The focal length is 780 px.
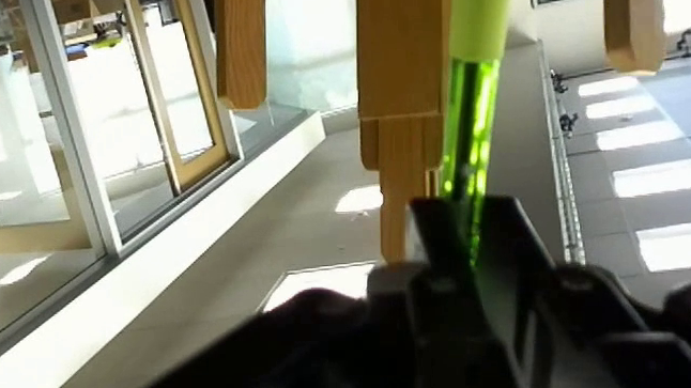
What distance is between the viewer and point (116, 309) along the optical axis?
3762 millimetres

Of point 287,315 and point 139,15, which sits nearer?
point 287,315

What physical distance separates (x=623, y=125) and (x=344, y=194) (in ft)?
7.430

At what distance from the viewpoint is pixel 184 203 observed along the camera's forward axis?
4.825 m

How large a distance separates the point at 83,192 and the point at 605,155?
3.610 metres

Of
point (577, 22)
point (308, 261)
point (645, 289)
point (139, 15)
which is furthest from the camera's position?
point (577, 22)

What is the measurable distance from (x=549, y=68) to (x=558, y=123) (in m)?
1.038

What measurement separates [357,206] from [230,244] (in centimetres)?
91.7

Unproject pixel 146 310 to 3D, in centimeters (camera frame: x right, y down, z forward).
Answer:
(-105.6, 61.5, 413.7)

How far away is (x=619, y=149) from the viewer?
18.816 ft

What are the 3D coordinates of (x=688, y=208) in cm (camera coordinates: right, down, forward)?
(202.0, 8.5, 472.6)

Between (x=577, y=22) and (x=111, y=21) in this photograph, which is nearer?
(x=111, y=21)

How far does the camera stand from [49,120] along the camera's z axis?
423.9 cm

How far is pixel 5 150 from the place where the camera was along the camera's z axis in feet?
13.217

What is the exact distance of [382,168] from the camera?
0.810 meters

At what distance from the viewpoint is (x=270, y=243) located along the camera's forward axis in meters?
4.900

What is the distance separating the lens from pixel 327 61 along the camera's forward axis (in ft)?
20.969

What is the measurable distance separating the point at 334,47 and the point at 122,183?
2204 mm

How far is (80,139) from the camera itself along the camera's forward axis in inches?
164.01

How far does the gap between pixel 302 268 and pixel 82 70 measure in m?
1.865

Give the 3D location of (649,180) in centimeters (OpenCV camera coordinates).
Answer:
(196.5, -9.3, 516.2)

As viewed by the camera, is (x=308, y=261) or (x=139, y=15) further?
(x=139, y=15)

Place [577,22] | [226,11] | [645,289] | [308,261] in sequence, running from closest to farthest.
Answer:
[226,11] → [645,289] → [308,261] → [577,22]
